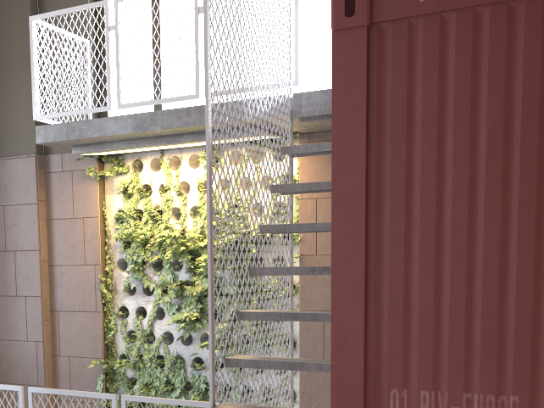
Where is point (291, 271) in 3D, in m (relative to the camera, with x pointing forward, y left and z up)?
(4.99, -0.13, -0.45)

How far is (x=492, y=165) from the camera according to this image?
3263 mm

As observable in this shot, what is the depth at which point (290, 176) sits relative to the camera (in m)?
5.88

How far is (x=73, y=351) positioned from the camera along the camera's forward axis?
792 centimetres

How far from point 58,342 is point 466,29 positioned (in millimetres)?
6046

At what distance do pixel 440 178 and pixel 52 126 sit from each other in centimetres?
469

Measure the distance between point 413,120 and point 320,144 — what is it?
2172 mm

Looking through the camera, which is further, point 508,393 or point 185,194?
point 185,194

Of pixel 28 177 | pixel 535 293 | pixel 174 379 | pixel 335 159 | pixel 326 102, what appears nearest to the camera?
pixel 535 293

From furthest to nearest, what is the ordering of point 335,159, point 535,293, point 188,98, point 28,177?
point 28,177 → point 188,98 → point 335,159 → point 535,293

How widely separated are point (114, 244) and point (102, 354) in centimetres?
118

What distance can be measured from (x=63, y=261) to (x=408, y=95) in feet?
18.1

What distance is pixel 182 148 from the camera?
7.60 metres

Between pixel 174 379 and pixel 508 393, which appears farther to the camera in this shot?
pixel 174 379

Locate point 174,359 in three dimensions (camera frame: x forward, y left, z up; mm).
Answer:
(7469, 1003, -1574)

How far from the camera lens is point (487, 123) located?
10.8 feet

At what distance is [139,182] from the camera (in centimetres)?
783

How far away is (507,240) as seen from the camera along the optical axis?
10.6ft

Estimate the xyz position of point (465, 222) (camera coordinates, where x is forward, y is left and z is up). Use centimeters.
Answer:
(329, -83, -9)

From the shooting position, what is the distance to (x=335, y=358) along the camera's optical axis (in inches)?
136

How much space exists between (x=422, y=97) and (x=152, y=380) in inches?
202

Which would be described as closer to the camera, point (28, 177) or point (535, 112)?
point (535, 112)

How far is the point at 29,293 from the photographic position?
26.4 feet
